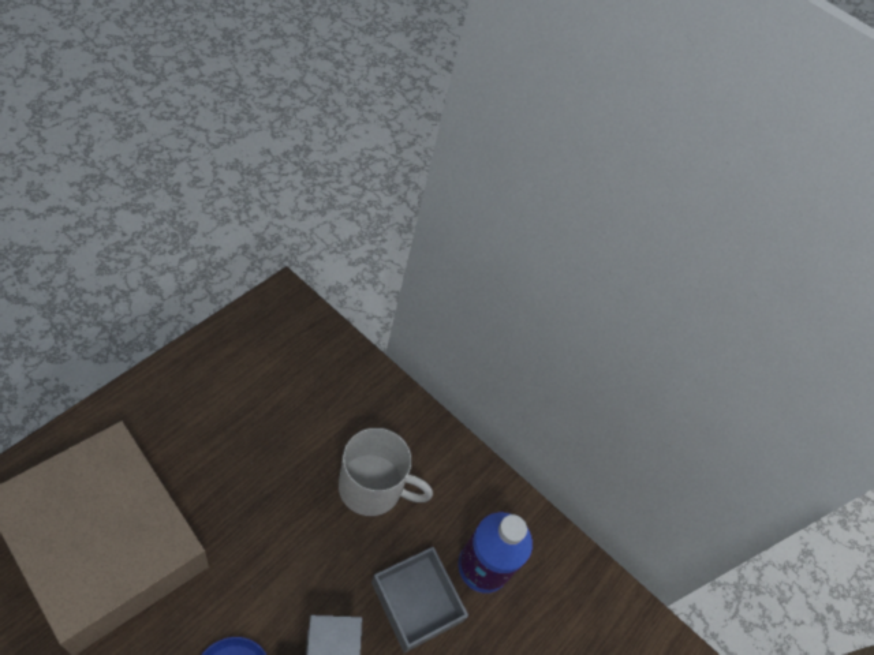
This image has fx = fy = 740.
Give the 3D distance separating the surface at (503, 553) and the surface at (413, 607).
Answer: 149 millimetres
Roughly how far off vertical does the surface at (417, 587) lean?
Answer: 90°
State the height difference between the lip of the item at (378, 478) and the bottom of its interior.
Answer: 80 millimetres
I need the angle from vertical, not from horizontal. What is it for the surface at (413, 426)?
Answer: 90°
